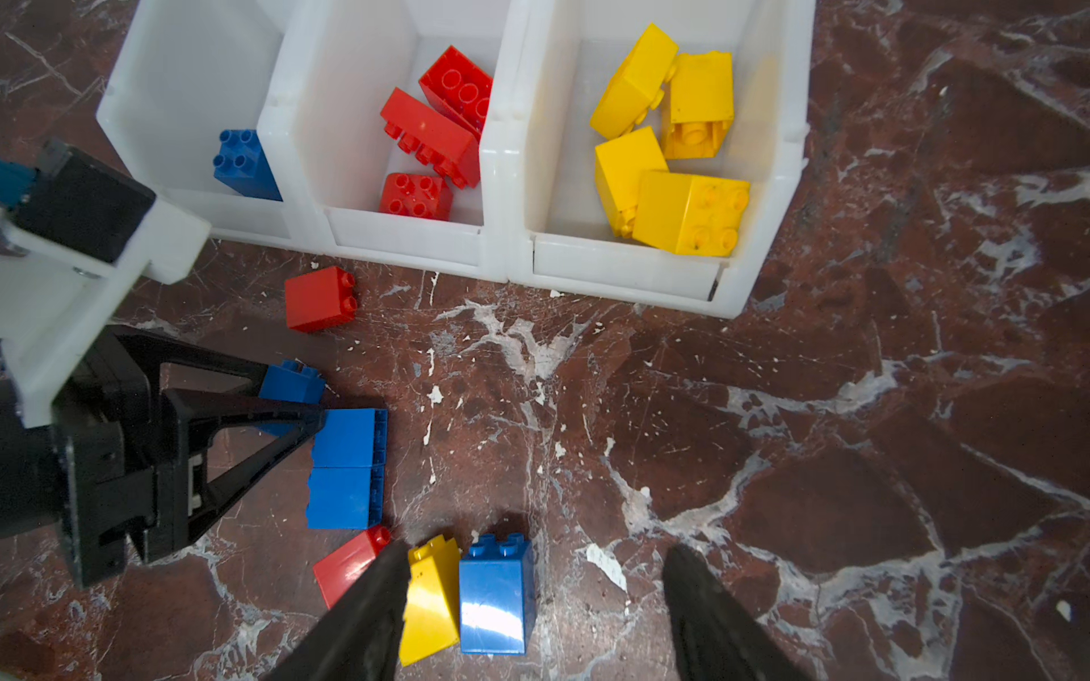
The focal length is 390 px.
Set the gripper width for the red lego near column 319, row 299: how wide is it, in centimeters? Format: JSON Answer: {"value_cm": 4.3}
Not the length, the width: how wide is the yellow lego near column 633, row 91, in centimeters? Format: JSON Answer: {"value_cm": 2.7}
Checking: how far is the blue lego near column 497, row 566 from my camera right now, in centimeters? Format: JSON Answer: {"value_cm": 18.6}
